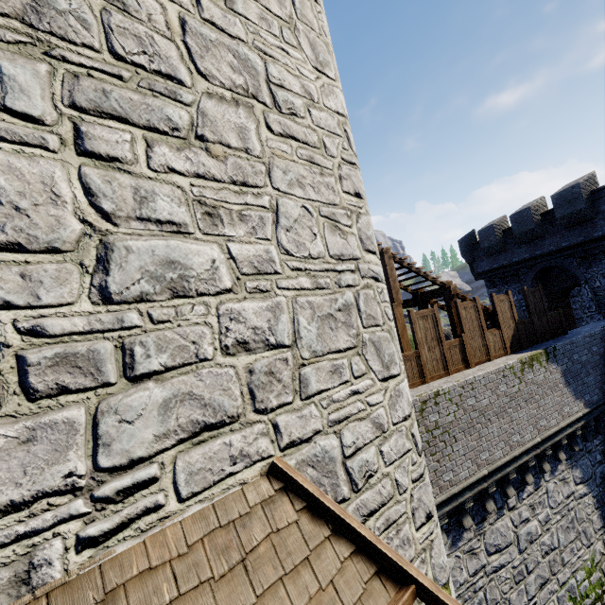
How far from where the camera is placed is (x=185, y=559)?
88.3 inches

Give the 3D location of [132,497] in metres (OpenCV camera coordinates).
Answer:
(-1.25, 1.44, 2.23)

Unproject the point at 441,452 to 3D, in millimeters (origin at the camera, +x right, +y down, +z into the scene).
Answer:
(3588, 3856, 7785)

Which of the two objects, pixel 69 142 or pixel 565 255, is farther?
pixel 565 255

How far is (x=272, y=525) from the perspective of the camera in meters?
2.63

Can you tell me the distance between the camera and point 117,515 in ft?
7.07

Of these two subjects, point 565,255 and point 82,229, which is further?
point 565,255

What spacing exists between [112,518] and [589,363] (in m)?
15.4

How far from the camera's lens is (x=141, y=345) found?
2463 millimetres

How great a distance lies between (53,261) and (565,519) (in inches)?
603

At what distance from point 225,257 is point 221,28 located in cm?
296

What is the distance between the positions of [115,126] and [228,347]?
7.28 feet

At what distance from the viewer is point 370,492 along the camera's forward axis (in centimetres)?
376

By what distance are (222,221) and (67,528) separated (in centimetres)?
271

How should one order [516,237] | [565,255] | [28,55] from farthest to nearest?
[516,237], [565,255], [28,55]

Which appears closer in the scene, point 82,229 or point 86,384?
point 86,384

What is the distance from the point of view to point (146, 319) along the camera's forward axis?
2.52 m

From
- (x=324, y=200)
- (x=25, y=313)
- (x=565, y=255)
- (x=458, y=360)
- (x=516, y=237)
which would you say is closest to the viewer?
(x=25, y=313)

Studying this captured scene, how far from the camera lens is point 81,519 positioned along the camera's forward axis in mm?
2029

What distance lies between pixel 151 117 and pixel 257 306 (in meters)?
2.09

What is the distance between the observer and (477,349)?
32.6ft

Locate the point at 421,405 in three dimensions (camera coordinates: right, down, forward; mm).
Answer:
(3044, 2632, 7762)

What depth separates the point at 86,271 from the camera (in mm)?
2322
